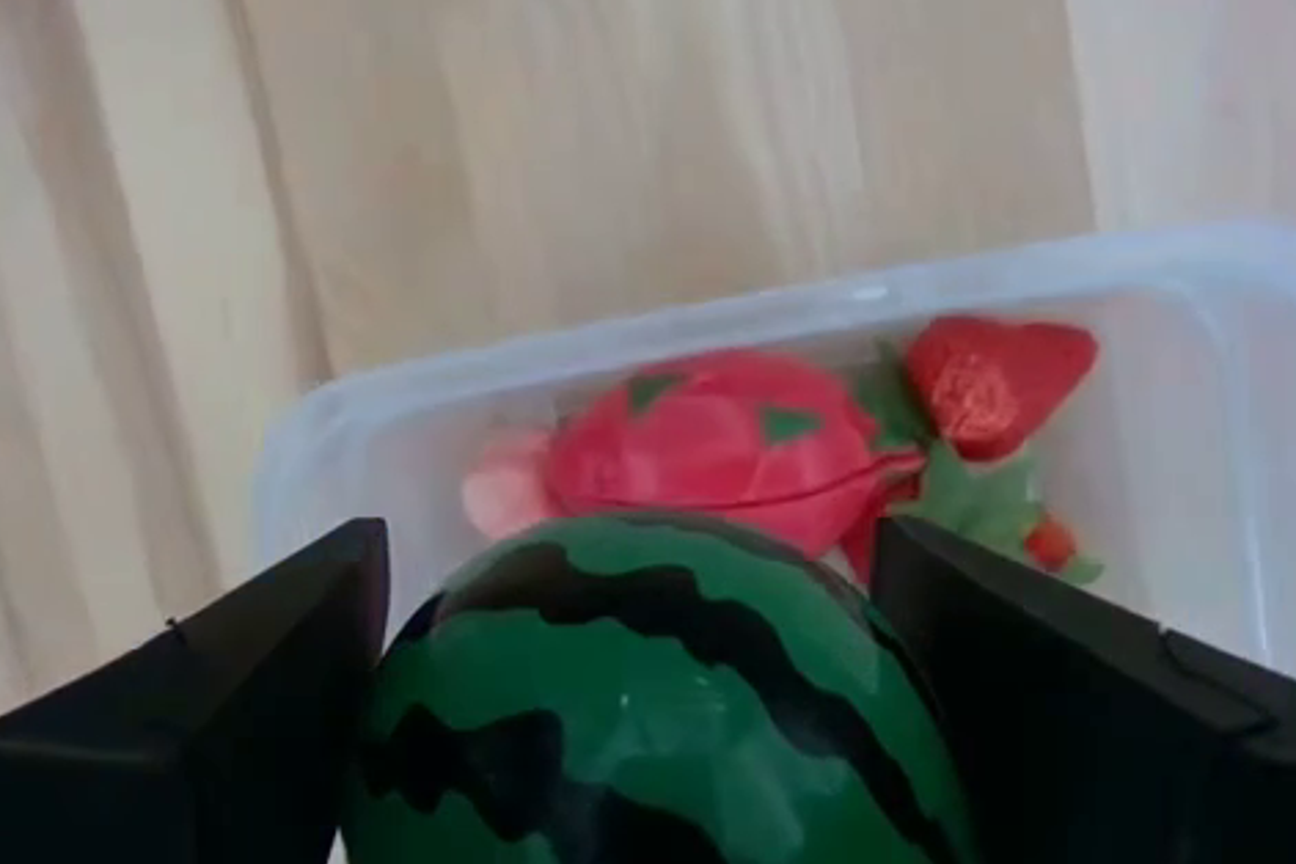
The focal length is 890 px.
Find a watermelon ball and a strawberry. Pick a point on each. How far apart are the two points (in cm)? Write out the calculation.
Watermelon ball: pixel (653, 727), depth ≈ 6.8 cm
Strawberry: pixel (994, 370), depth ≈ 17.9 cm
Difference in the image plane ≈ 8.9 cm
Depth difference = 17.9 − 6.8 = 11.1 cm
Straight-line distance = √(difference in the image plane² + depth difference²) = √(8.9² + 11.1²) = 14.2 cm
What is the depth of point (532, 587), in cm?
7.8
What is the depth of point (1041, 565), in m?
0.185
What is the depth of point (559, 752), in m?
0.068
